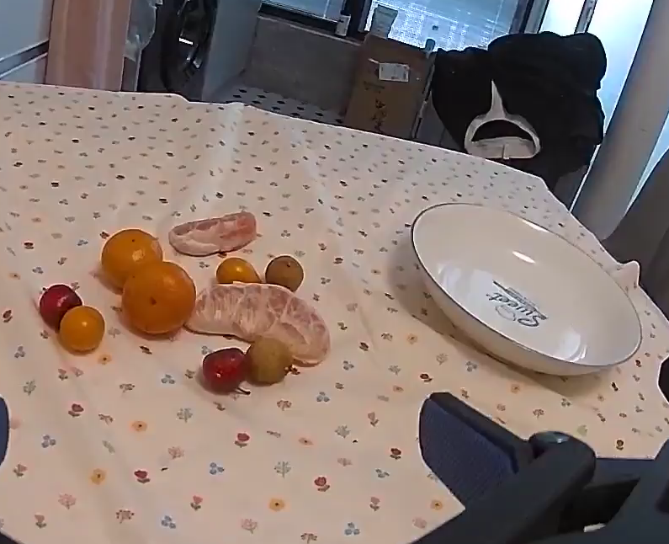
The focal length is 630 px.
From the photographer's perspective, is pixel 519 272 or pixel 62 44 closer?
pixel 519 272

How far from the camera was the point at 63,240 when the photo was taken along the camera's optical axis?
0.403 metres

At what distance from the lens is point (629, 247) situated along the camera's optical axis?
1.422 meters

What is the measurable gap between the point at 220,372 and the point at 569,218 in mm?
530

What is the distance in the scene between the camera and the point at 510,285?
524mm

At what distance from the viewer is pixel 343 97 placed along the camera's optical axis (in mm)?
2932

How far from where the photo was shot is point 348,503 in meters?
0.298

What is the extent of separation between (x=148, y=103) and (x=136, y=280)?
0.371 metres

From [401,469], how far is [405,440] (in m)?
0.022

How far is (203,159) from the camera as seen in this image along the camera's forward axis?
0.549m

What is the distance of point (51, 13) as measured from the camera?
1162 millimetres

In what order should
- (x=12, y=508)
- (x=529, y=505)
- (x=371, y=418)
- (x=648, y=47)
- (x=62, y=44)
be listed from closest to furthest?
1. (x=529, y=505)
2. (x=12, y=508)
3. (x=371, y=418)
4. (x=62, y=44)
5. (x=648, y=47)

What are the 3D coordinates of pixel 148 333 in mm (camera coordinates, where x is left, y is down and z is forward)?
(109, 36, 357)

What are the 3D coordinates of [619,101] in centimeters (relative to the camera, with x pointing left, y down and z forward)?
(-73.7, -41.3, 143.2)

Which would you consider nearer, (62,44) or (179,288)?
(179,288)

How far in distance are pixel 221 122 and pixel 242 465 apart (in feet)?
1.372

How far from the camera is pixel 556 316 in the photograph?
0.505 m

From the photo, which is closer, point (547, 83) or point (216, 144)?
point (216, 144)

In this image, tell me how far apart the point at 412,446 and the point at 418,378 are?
0.059 meters

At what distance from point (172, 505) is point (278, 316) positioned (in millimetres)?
147

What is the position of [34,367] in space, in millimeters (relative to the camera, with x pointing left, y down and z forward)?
(154, 51, 297)

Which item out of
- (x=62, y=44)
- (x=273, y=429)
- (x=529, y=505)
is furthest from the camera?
(x=62, y=44)

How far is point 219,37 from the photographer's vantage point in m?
2.364
